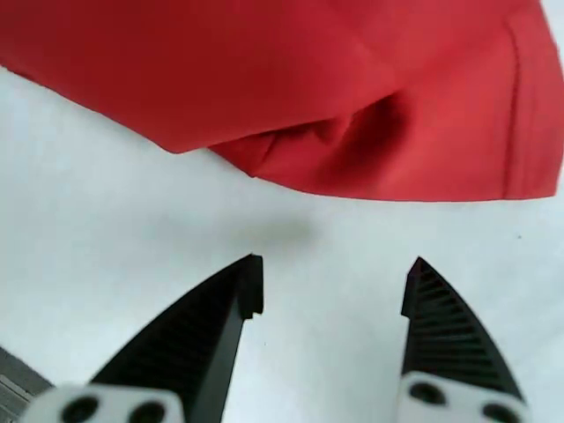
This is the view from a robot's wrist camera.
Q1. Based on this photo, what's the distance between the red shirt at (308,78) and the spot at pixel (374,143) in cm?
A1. 3.4 cm

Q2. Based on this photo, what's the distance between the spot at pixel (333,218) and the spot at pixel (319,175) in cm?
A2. 2.4 cm

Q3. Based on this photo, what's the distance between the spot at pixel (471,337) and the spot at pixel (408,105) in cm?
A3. 6.4 cm

